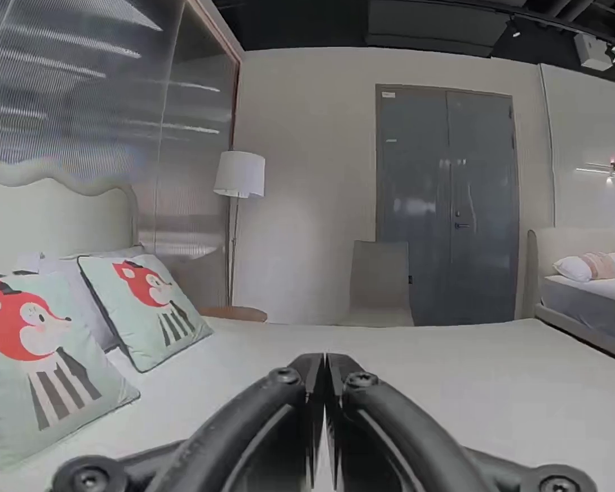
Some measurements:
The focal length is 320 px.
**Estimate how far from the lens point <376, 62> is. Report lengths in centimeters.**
Estimated at 275.6 cm.

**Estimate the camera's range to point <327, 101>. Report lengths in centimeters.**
284.5 cm, roughly.

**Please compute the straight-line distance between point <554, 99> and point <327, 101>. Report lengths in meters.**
The distance is about 2.495 m.

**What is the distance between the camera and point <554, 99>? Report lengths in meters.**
It's about 2.490 m away.

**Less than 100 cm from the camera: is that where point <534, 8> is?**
Nope.

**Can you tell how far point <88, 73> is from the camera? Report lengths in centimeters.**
Roughly 108.5 cm.

